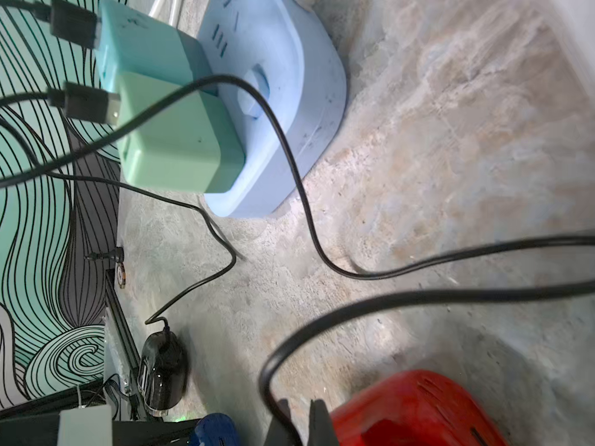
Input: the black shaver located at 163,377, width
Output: 4.9 centimeters
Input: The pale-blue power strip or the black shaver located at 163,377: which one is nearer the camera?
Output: The pale-blue power strip
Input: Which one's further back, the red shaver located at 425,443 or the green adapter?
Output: The green adapter
